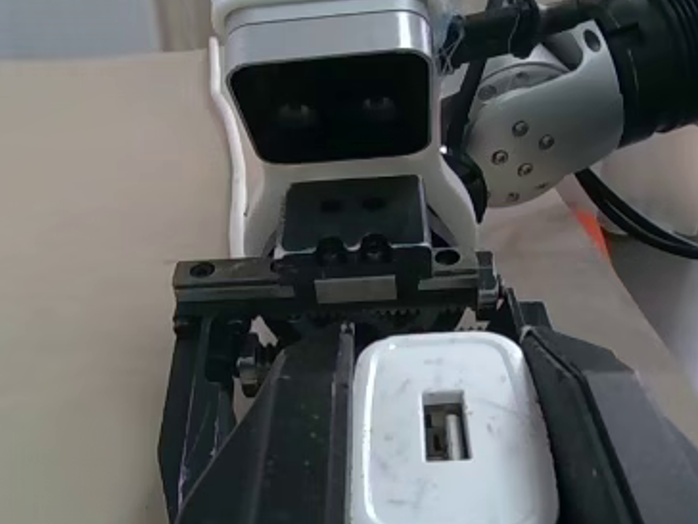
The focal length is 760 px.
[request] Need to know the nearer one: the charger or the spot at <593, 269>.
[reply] Pretty sure it's the charger.
